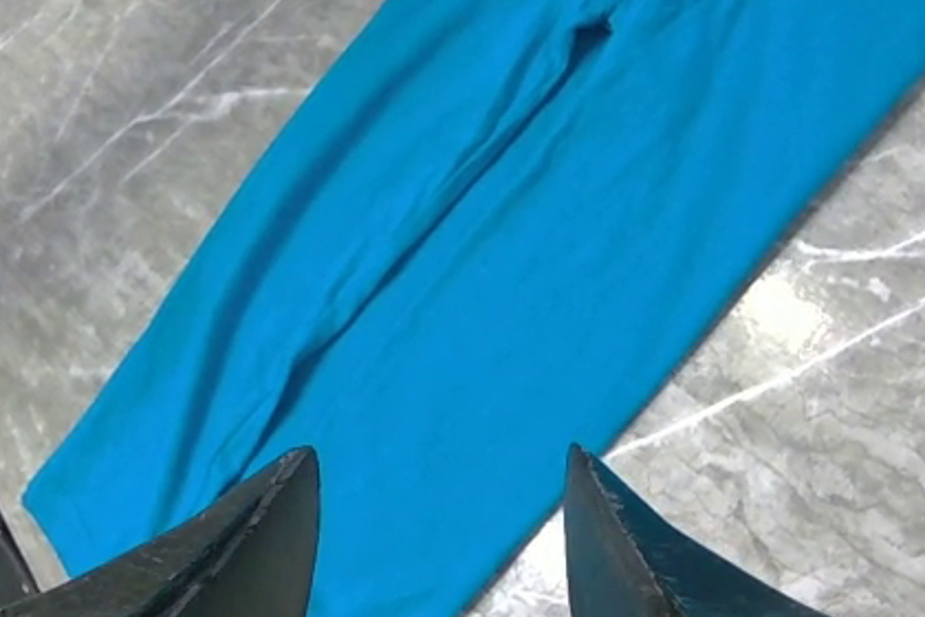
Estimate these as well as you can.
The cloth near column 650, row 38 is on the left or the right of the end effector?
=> right
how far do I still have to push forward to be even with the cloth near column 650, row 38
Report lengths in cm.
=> 23.2
